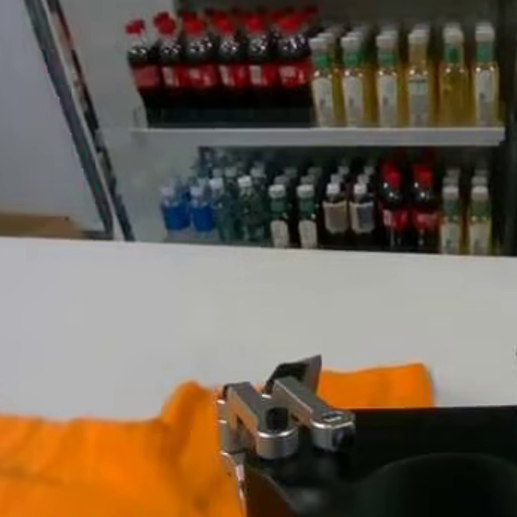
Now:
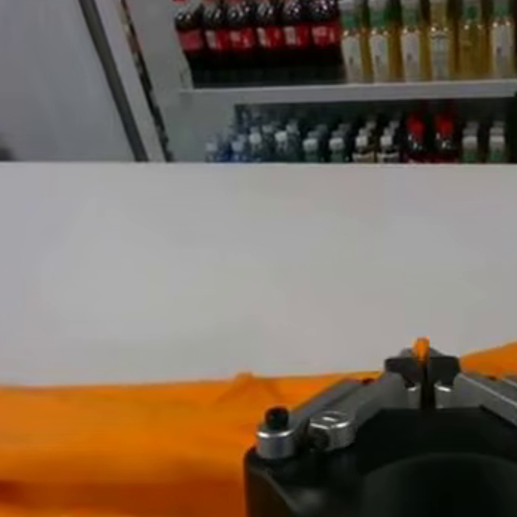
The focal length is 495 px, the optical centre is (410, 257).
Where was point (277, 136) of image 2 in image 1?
[241, 181]
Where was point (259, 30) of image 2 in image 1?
[222, 68]
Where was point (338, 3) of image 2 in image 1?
[309, 42]
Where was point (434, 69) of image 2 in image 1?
[412, 114]
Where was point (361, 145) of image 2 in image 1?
[332, 193]
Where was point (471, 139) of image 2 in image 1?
[452, 189]
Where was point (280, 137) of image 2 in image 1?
[244, 183]
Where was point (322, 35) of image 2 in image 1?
[291, 75]
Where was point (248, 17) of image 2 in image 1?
[209, 53]
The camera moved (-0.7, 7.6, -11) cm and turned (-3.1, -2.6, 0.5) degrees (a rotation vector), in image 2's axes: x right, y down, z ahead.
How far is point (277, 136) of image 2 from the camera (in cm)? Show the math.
Same point in image 1: (241, 181)
Lens distortion: small
With the camera's turn undone = (241, 181) rotated by (3.1, 2.6, -0.5) degrees = (263, 156)
Parallax in y = 156 - 136 = 20 px
Pixels from centre = 156 - 257 = -101 px
Depth = (focal length * move down - pixels from centre * move ahead) / parallax = (495 * 7.6 - (-101) * (-11)) / 20 = (3762 - 1111) / 20 = 2651 / 20 = 132.6 cm
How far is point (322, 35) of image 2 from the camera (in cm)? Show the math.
Same point in image 1: (291, 75)
Lens distortion: small
With the camera's turn undone = (291, 75) rotated by (3.1, 2.6, -0.5) degrees = (311, 47)
Parallax in y = 47 - 35 = 12 px
Pixels from centre = 47 - 257 = -210 px
Depth = (focal length * move down - pixels from centre * move ahead) / parallax = (495 * 7.6 - (-210) * (-11)) / 12 = (3762 - 2310) / 12 = 1452 / 12 = 121.0 cm
